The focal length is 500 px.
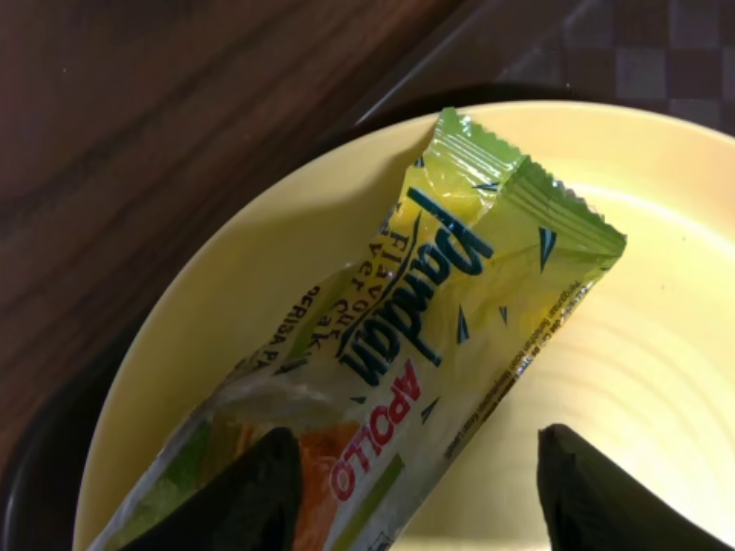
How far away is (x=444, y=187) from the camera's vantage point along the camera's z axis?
94mm

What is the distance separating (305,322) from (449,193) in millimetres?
38

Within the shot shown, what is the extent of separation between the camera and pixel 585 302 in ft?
0.354

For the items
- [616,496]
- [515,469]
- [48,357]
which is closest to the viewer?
[616,496]

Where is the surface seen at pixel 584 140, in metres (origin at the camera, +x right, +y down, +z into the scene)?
(0.044, -0.027, 0.097)

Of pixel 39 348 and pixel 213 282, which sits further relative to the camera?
pixel 39 348

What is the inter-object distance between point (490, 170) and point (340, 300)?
0.039m

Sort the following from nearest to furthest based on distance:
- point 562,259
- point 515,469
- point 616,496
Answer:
point 616,496 → point 562,259 → point 515,469

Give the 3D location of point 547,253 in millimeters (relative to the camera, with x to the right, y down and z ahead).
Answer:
(34, -4, 91)

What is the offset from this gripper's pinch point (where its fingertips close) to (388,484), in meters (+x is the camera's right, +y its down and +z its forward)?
(-0.004, 0.007, 0.003)

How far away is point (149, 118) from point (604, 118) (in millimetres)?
110

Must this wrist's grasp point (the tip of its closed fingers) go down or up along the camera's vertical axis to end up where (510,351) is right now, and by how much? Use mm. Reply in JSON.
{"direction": "up", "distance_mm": 20}

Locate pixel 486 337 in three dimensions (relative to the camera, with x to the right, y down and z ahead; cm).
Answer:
(2.3, 1.2, 9.3)

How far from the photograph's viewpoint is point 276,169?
127mm

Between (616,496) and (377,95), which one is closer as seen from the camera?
(616,496)

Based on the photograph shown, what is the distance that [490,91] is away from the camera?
0.118 metres

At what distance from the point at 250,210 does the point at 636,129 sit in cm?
7.7

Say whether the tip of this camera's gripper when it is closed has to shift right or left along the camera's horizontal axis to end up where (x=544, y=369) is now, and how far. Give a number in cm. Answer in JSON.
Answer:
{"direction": "right", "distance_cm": 3.3}

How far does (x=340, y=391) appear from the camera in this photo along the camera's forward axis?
0.103m

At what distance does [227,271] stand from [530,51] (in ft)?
0.288

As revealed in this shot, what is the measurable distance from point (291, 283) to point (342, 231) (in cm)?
1.5

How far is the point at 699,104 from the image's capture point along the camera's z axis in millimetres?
111

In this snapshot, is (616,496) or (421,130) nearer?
(616,496)

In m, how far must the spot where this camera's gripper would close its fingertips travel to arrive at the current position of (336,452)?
0.016

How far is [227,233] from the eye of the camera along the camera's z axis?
3.91 inches

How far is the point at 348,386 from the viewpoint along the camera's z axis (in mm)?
102

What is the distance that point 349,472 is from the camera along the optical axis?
0.331 ft
